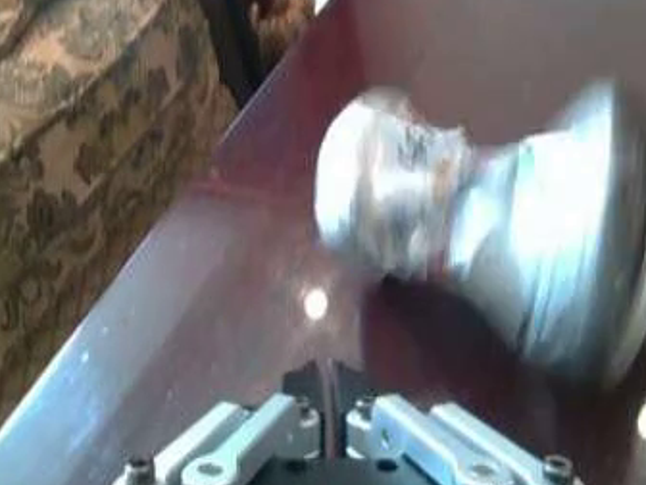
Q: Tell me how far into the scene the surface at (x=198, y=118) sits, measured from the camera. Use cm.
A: 82.9 centimetres
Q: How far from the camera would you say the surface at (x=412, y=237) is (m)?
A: 0.212 metres
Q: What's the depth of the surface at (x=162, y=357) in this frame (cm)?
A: 27.9 centimetres
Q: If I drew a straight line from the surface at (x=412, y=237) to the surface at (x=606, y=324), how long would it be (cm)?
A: 6.1 centimetres
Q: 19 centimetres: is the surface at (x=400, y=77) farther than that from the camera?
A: yes
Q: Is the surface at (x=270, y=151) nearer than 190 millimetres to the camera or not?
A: no
